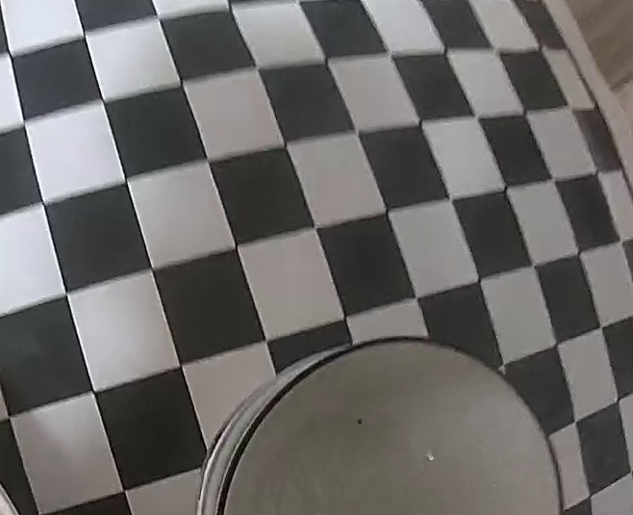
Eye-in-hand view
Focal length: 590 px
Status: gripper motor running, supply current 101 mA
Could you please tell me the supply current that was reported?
The reported supply current is 101 mA.
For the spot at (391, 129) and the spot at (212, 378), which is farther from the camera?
spot at (391, 129)
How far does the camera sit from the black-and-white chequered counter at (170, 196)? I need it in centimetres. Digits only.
26.2
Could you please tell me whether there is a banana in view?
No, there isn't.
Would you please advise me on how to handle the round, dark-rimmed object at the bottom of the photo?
Please grip it gently by its edge and keep it level, in case it is breakable or holds something.
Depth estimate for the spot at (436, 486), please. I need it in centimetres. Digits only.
17.0
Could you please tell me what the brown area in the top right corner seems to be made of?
It seems to be made of wood or a wood-look material.
